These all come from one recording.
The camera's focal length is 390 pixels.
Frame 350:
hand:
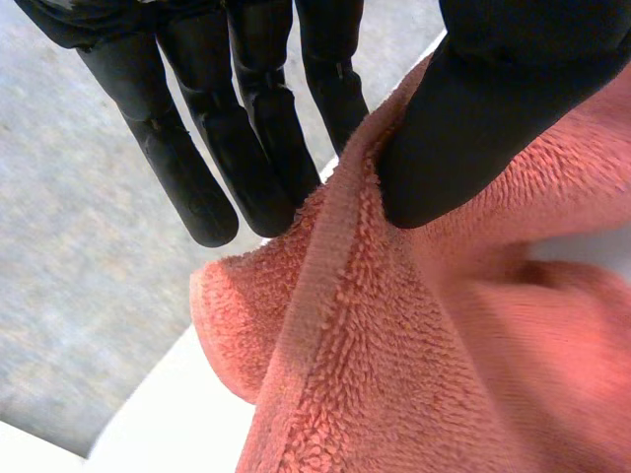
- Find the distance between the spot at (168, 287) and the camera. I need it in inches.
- 24.6 in
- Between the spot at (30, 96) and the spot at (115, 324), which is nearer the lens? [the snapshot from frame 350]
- the spot at (30, 96)
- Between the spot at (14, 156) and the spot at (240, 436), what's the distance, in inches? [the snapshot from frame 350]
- 18.7 in
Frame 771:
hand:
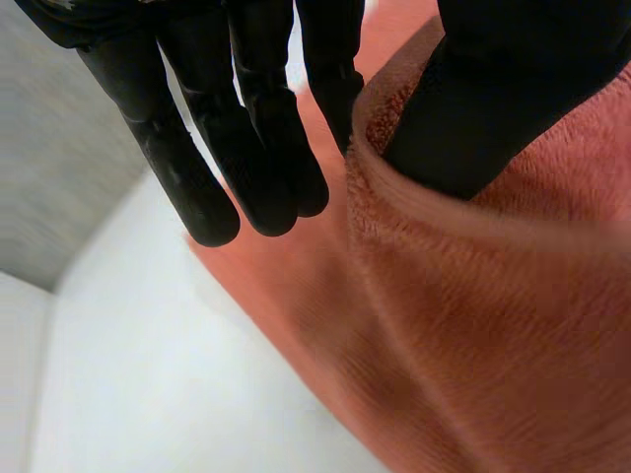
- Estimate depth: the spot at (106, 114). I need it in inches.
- 23.2 in
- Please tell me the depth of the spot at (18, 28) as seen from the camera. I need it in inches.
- 19.9 in
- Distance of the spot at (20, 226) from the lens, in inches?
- 23.2 in
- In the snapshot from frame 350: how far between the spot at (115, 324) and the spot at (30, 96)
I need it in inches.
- 13.5 in
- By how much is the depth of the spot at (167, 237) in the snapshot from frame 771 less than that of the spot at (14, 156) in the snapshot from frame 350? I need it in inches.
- 4.9 in
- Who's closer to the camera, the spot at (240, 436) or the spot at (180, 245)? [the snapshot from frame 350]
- the spot at (240, 436)
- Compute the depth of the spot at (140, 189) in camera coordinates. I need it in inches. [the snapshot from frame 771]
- 20.8 in
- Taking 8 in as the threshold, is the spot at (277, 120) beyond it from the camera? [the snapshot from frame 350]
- no
